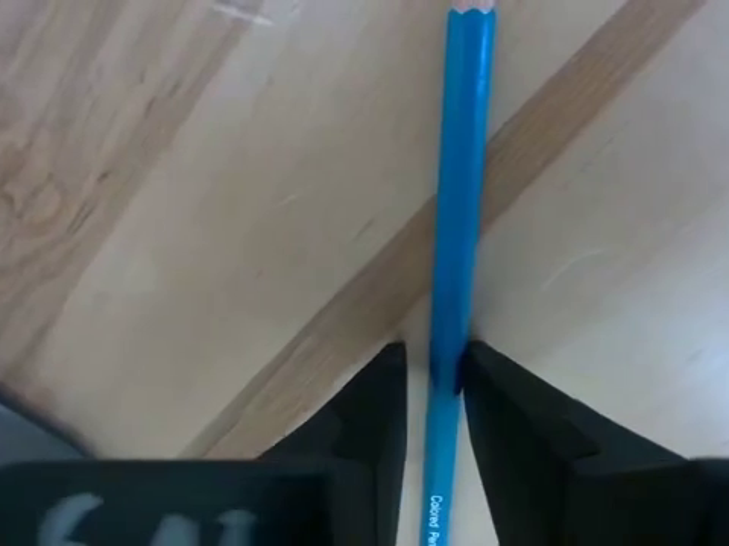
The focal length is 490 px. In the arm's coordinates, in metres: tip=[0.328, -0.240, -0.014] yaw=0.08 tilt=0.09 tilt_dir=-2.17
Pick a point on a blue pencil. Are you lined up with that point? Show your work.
Blue pencil: at (457, 228)
Going straight down, the gripper lands at: (432, 364)
Gap right in the image ≈ 0.003 m
Gap up in the image ≈ 0.036 m
Image right, in the arm's axes = (cos(yaw), sin(yaw)) = (cos(0.08), sin(0.08)) = (0.997, 0.080)
Image up, in the arm's axes = (-sin(yaw), cos(yaw)) = (-0.080, 0.997)
Move = gap right × image right + gap up × image up = 0.003 × (0.997, 0.080) + 0.036 × (-0.080, 0.997) = (0.000, 0.036) m
Target = tip + move = (0.328, -0.240) + (0.000, 0.036) = (0.328, -0.204) m
Length of the move = √(0.000² + 0.036²) = 0.036 m
Lined up (within 0.02 m)? 0.036 ≥ 0.02, so no
